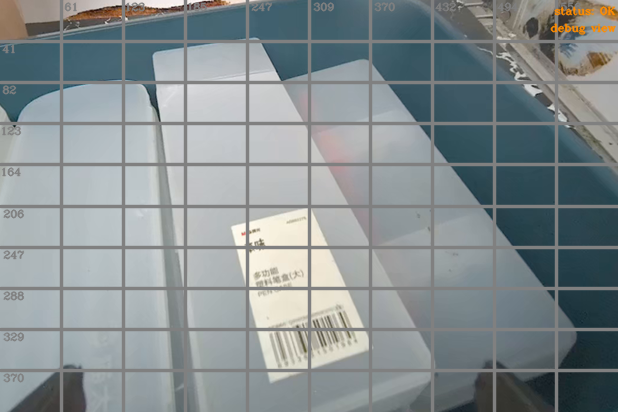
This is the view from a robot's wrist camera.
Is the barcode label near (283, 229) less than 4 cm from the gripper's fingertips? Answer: No
